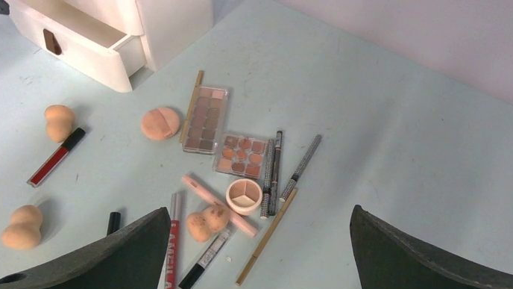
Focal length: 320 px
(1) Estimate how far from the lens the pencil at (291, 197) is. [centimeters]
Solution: 45.0 cm.
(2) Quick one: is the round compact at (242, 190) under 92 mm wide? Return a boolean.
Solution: True
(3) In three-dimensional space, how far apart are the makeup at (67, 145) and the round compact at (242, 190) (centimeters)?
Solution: 26.3 cm.
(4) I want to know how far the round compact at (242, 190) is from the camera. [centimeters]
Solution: 43.9 cm.
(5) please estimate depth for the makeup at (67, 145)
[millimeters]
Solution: 460 mm.
